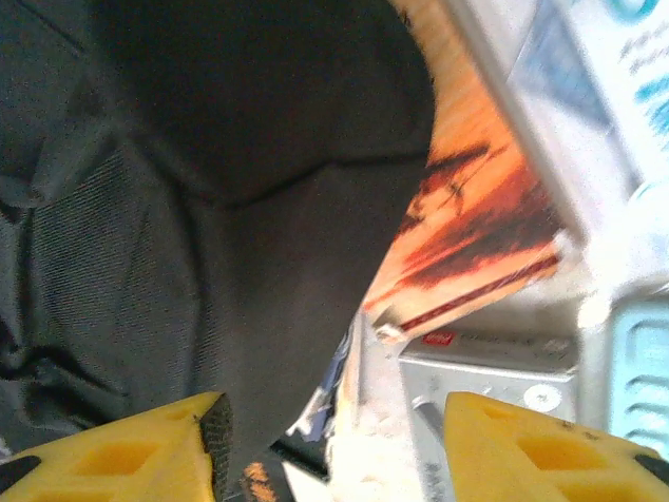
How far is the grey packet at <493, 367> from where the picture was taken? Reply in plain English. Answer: Relative to the camera, the grey packet at <493, 367> sits at a depth of 0.203 m.
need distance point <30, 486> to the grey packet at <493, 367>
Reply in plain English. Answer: The Euclidean distance from point <30, 486> to the grey packet at <493, 367> measures 0.191 m.
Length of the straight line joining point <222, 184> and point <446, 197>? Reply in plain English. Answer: The distance from point <222, 184> to point <446, 197> is 0.108 m.
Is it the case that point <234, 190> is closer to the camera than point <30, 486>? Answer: No.
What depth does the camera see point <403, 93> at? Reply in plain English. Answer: The depth of point <403, 93> is 0.164 m.
